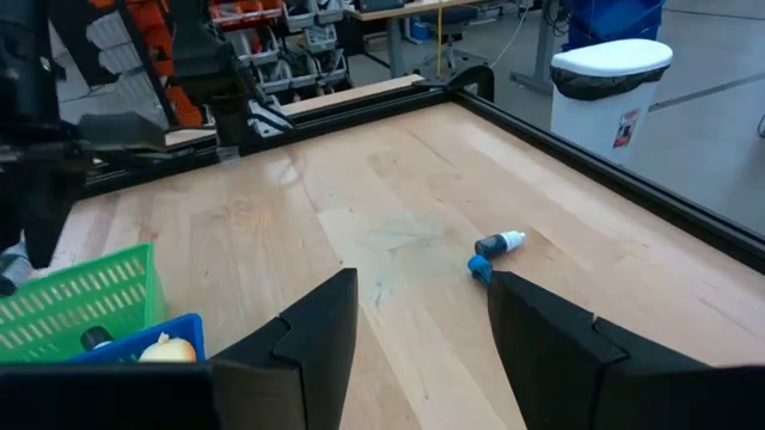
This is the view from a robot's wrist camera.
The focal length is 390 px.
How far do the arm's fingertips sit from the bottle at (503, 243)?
10.1 inches.

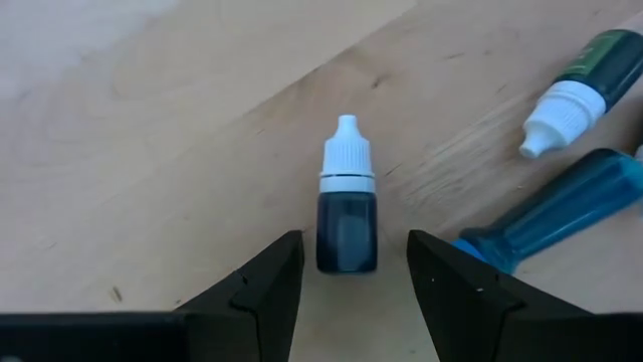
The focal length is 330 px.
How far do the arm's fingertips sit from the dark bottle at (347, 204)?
0.7 inches.

